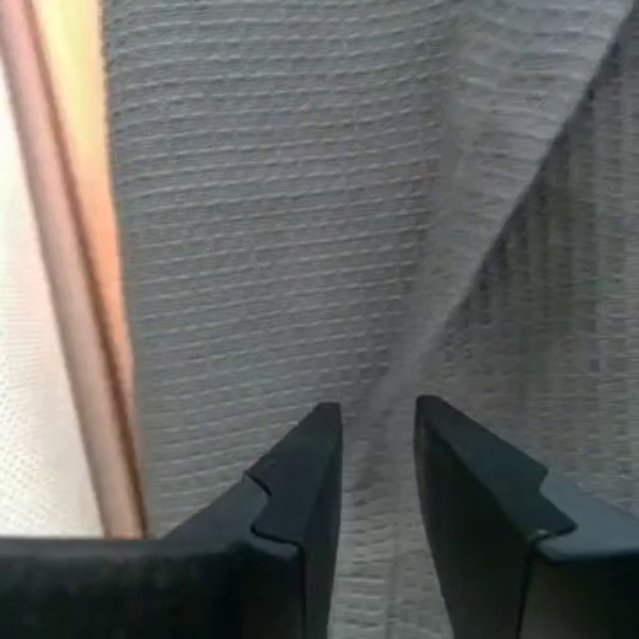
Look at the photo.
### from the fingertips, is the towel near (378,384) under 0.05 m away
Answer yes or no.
Yes.

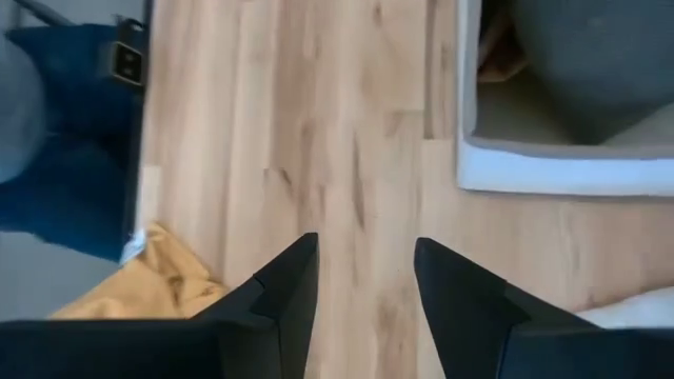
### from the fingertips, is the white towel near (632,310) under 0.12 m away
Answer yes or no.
No.

